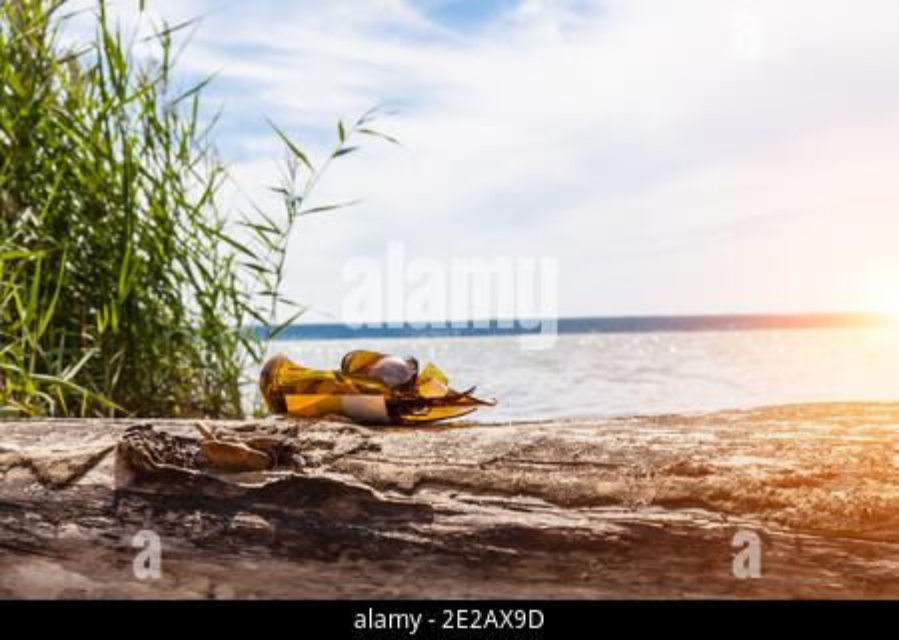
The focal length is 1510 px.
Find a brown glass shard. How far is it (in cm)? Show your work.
Position in the image: (366, 391)
Edge pixels: (260, 383), (494, 401)
Size in the image = √((494 - 260)² + (401 - 383)²) = 235 px
Physical size ≈ 18.0 cm
Depth = focal length · physical size / size in the image = 1510 · 18.0 / 235 = 115.7 cm
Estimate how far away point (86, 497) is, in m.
0.987
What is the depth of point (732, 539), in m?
0.911
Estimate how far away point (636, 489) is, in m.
0.957
